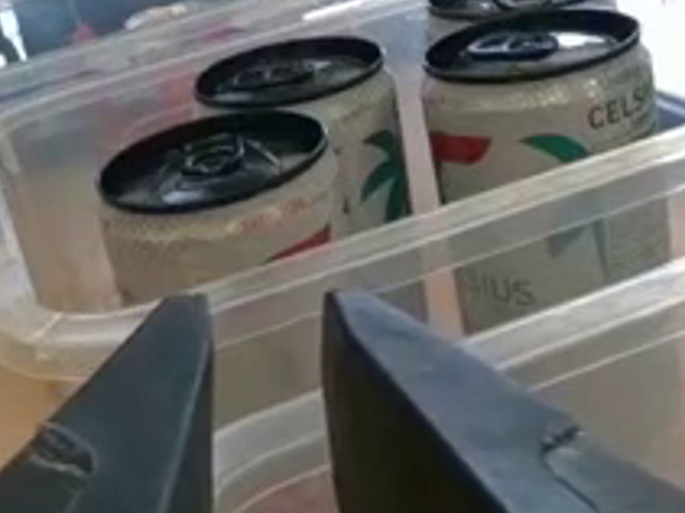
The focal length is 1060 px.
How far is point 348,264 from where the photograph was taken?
20.6 cm

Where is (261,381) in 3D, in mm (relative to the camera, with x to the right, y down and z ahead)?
(-16, 24, 206)

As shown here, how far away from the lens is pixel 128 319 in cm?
20.1

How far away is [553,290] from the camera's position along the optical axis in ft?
0.766

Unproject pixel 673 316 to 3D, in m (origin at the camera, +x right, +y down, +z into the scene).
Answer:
(0.063, 0.011, 0.217)

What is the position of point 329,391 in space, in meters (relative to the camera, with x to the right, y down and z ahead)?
(-0.002, 0.013, 0.103)

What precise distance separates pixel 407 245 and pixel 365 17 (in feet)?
0.719

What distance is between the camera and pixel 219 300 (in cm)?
20.0

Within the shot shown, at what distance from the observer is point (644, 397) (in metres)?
0.234

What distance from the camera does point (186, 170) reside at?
0.765 feet

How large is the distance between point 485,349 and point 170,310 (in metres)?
0.113

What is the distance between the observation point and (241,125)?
246 mm

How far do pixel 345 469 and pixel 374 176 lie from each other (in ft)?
0.553

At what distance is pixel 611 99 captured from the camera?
0.261 meters

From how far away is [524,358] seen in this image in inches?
7.99

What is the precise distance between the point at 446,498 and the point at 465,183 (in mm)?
203

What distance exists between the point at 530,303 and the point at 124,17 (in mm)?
412

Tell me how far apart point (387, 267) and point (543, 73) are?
0.262 ft
